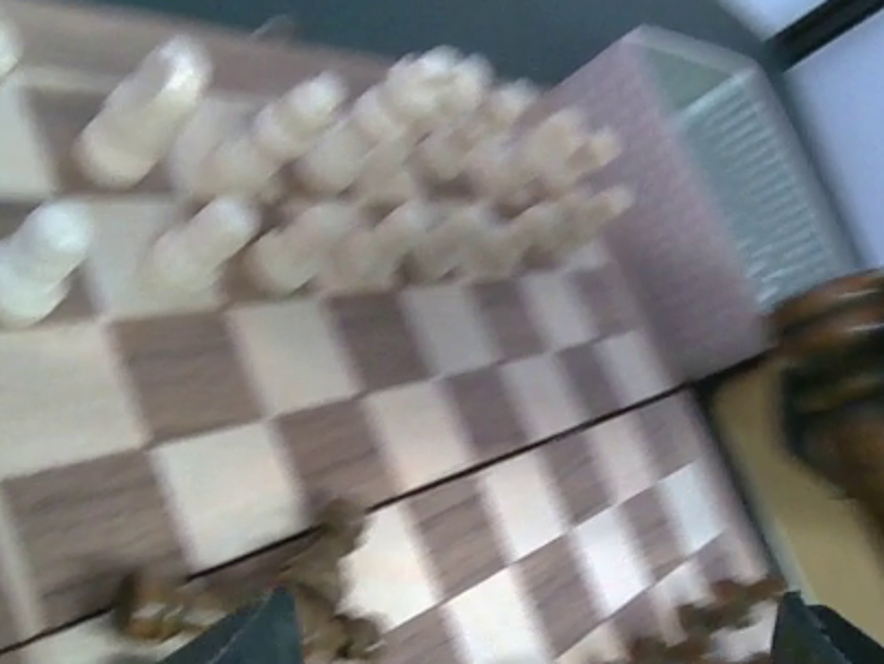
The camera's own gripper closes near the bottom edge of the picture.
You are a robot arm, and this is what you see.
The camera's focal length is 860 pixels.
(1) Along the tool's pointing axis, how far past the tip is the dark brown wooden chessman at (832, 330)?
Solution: 0.015 m
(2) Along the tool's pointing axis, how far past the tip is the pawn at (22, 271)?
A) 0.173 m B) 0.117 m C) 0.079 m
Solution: C) 0.079 m
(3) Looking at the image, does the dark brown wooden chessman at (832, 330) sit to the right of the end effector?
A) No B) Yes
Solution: B) Yes
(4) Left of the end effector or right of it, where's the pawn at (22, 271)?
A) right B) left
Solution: B) left
